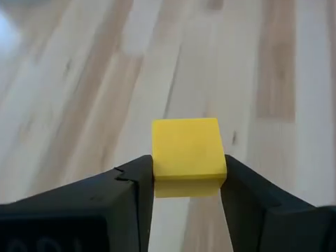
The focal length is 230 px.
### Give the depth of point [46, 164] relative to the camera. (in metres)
0.247m.

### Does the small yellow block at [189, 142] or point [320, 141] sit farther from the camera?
Point [320, 141].

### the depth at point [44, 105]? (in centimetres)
28.1cm.

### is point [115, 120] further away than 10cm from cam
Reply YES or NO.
YES.

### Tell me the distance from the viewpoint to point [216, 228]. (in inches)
7.8in.

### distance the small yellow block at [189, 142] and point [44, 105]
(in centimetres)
24.8cm.

